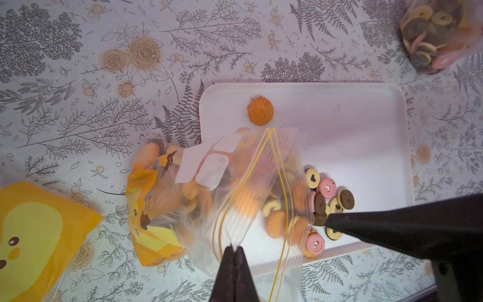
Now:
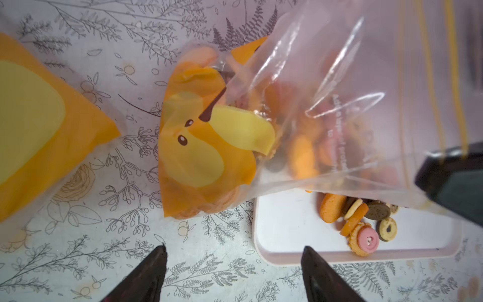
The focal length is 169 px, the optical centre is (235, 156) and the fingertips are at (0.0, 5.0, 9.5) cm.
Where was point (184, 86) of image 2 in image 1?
[137, 183]
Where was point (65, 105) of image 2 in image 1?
[62, 217]
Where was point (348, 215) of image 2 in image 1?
[289, 229]
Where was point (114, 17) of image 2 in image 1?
[82, 136]
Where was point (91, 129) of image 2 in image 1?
[81, 226]
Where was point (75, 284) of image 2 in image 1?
out of view
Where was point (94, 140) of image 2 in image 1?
[84, 233]
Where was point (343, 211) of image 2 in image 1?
[286, 226]
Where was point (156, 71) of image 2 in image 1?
[119, 163]
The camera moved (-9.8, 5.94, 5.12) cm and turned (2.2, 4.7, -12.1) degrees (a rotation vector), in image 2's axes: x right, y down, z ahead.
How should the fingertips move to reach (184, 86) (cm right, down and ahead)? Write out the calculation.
Match in image 1: (137, 183)
Lens distortion: small, but non-square pixels can throw off triangulation
Depth by eye ≈ 13.0 cm
Right of the camera ≈ -3.9 cm
Down from the camera ≈ -5.1 cm
From the fingertips = (right, down, depth) - fingertips = (-3.9, -5.1, 13.0) - (0.0, 5.0, 9.5) = (-3.9, -10.1, 3.5) cm
If I closed now, would that point be between the fingertips? no
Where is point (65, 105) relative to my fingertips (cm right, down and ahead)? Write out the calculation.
Match in image 1: (62, 217)
Lens distortion: small, but non-square pixels can throw off triangulation
Depth by eye ≈ 11.7 cm
Right of the camera ≈ -11.8 cm
Down from the camera ≈ -3.3 cm
From the fingertips = (right, down, depth) - fingertips = (-11.8, -3.3, 11.7) - (0.0, 5.0, 9.5) = (-11.8, -8.3, 2.2) cm
If I closed now, would that point be between the fingertips? no
